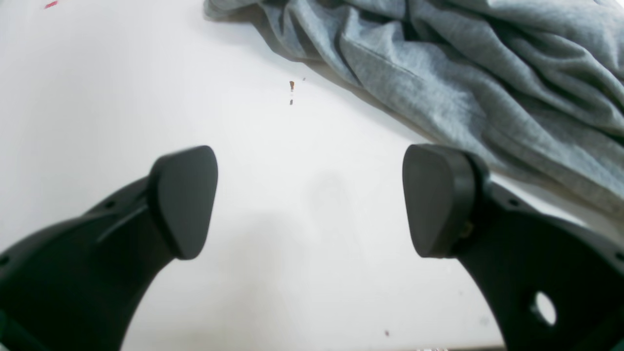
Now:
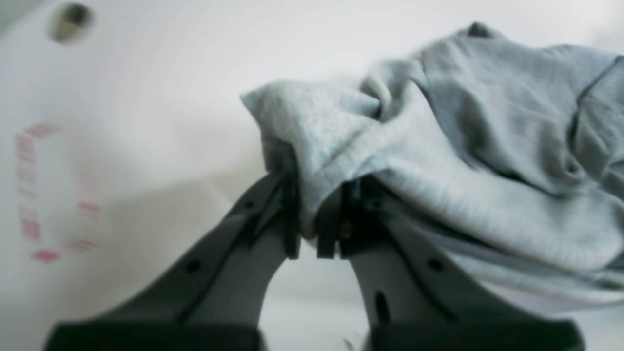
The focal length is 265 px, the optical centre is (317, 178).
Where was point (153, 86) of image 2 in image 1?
out of view
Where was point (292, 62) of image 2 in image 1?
out of view
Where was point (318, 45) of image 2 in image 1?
out of view
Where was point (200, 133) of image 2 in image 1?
out of view
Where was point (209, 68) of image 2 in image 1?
out of view
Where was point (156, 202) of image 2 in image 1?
out of view
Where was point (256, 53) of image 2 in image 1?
out of view
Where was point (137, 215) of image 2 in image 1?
out of view
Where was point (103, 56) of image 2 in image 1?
out of view
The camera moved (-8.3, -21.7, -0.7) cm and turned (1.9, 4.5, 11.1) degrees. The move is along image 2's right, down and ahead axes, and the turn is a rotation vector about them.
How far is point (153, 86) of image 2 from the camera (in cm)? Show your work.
Match in image 1: out of view, so can't triangulate
Depth by eye ≈ 31.3 cm
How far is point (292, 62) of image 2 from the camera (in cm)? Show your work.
Match in image 1: out of view, so can't triangulate
Depth by eye ≈ 29.3 cm
